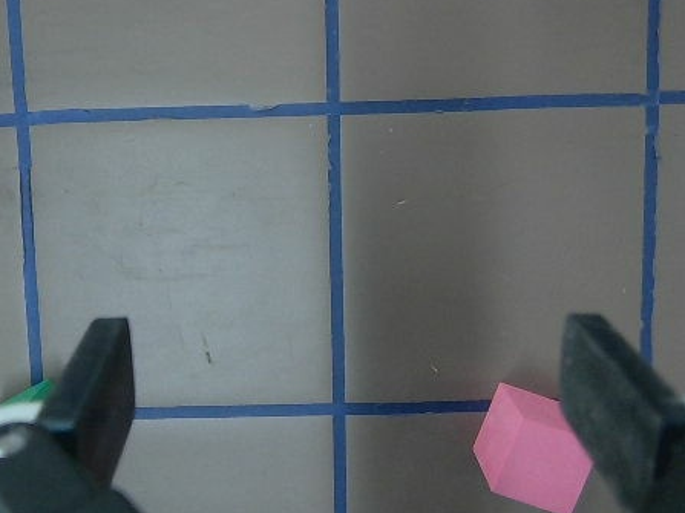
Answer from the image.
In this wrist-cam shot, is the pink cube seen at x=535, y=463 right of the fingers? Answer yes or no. Yes.
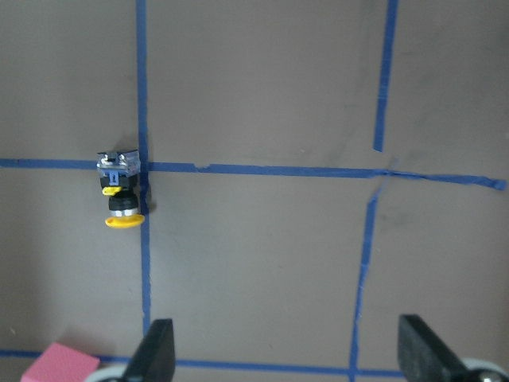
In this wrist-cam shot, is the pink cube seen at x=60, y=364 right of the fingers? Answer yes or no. No.
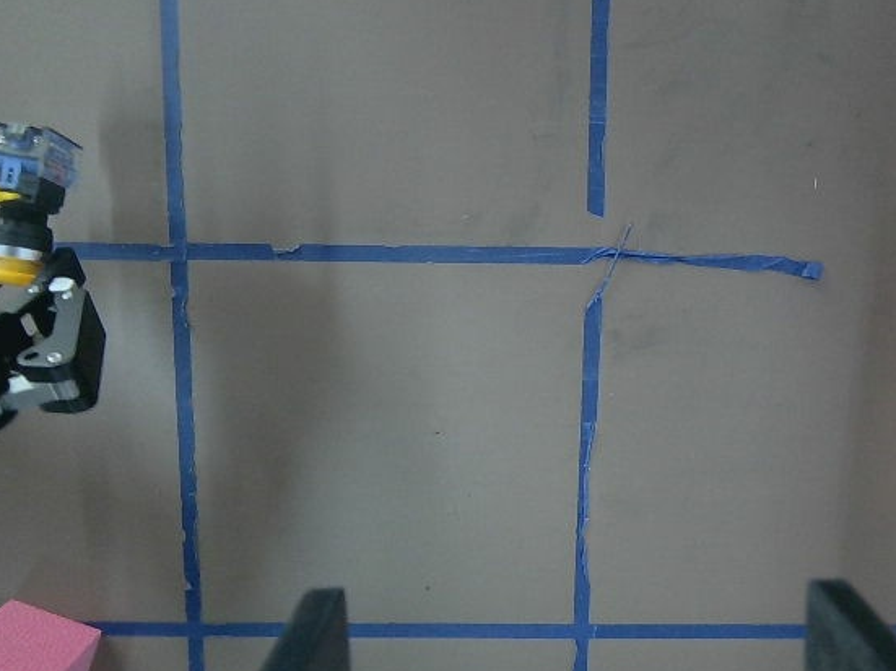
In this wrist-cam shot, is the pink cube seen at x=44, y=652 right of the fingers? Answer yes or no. No.
